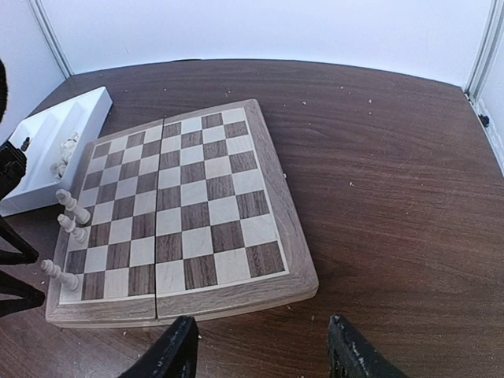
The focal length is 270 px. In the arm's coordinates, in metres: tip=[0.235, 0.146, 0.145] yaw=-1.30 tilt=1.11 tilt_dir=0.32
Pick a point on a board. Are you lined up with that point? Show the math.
Board: at (194, 232)
Spot straight below the gripper: (278, 353)
Error right in the image ≈ -0.075 m
Error up in the image ≈ 0.111 m
Image right, in the arm's axes = (cos(yaw), sin(yaw)) = (cos(-1.30), sin(-1.30)) = (0.267, -0.964)
Image up, in the arm's axes = (-sin(yaw), cos(yaw)) = (0.964, 0.267)
Move = error right × image right + error up × image up = -0.075 × (0.267, -0.964) + 0.111 × (0.964, 0.267) = (0.087, 0.102) m
Target = tip + move = (0.235, 0.146) + (0.087, 0.102) = (0.322, 0.248) m
Distance to move = √(0.087² + 0.102²) = 0.134 m
Lined up (within 0.02 m)? 0.134 ≥ 0.02, so no
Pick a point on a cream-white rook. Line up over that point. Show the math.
Cream-white rook: at (64, 196)
Spot straight below the gripper: (278, 353)
Error right in the image ≈ -0.219 m
Error up in the image ≈ 0.129 m
Image right, in the arm's axes = (cos(yaw), sin(yaw)) = (cos(-1.30), sin(-1.30)) = (0.267, -0.964)
Image up, in the arm's axes = (-sin(yaw), cos(yaw)) = (0.964, 0.267)
Move = error right × image right + error up × image up = -0.219 × (0.267, -0.964) + 0.129 × (0.964, 0.267) = (0.066, 0.246) m
Target = tip + move = (0.235, 0.146) + (0.066, 0.246) = (0.301, 0.392) m
Distance to move = √(0.066² + 0.246²) = 0.255 m
Lined up before the move (within 0.02 m)? 0.255 ≥ 0.02, so no
